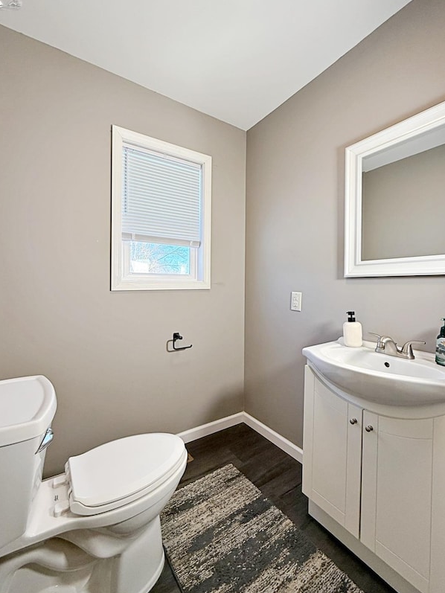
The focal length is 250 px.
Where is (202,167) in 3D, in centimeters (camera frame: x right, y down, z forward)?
(-15, -98, 190)

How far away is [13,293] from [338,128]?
1.98m

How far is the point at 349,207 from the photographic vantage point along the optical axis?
1365 mm

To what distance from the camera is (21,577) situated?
859 mm

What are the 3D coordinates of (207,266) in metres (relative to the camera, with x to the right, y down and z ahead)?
(-0.11, -0.23, 1.93)

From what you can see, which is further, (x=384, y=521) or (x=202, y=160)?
(x=202, y=160)

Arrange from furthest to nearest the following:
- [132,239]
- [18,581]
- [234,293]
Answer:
1. [234,293]
2. [132,239]
3. [18,581]

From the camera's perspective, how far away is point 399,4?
1134mm

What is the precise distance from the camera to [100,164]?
150cm

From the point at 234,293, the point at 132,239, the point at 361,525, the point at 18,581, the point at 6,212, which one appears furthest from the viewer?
the point at 234,293

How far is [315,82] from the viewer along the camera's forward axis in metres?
1.53

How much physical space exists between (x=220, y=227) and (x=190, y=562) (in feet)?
6.32

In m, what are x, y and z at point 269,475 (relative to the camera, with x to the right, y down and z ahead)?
(0.30, 1.12, 1.59)

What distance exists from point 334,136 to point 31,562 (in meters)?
2.31

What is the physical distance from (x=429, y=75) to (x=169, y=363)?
2050 mm

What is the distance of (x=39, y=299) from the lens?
136 centimetres

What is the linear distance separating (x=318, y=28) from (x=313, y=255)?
1.15 meters

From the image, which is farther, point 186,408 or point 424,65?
point 186,408

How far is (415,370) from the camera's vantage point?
1.03 metres

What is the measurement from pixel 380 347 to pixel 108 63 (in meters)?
2.15

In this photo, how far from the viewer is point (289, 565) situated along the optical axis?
42.6 inches

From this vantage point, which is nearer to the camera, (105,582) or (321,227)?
(105,582)

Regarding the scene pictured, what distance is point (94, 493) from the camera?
2.91 feet
